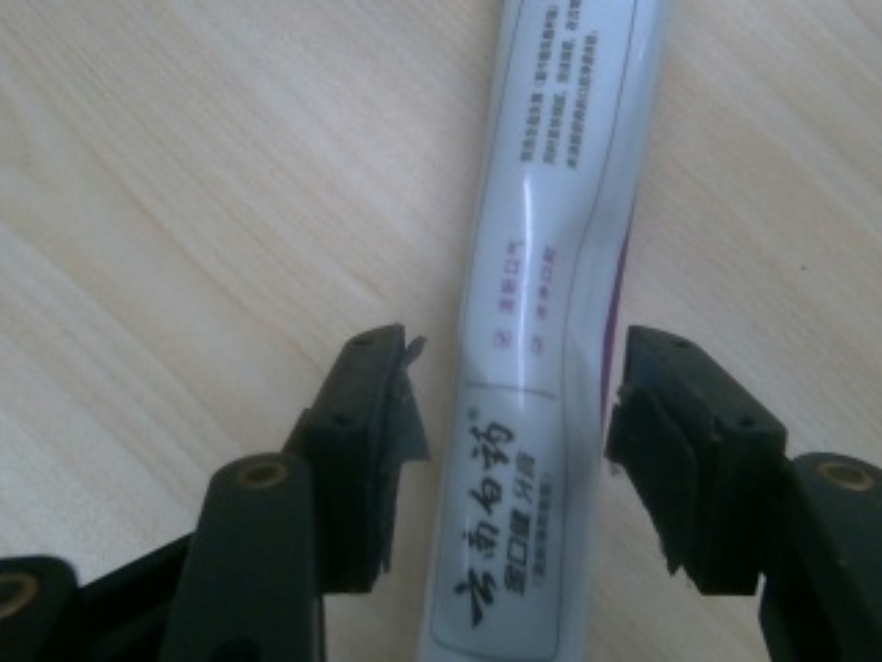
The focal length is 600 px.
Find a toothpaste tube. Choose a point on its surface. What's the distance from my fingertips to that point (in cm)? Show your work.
Where the fingertips would meet: at (506, 376), depth ≈ 11.2 cm
Toothpaste tube: at (547, 318), depth ≈ 10.8 cm
Ahead = object depth - fingertip depth = 10.8 - 11.2 = -0.4 cm
Right of the fingertips ≈ 0.7 cm
Down from the fingertips ≈ -1.1 cm
Distance = √(ahead² + right² + down²) = √((-0.4)² + 0.7² + (-1.1)²) = 1.4 cm
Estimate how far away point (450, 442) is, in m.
0.102
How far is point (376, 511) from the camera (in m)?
0.075
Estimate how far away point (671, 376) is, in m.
0.083
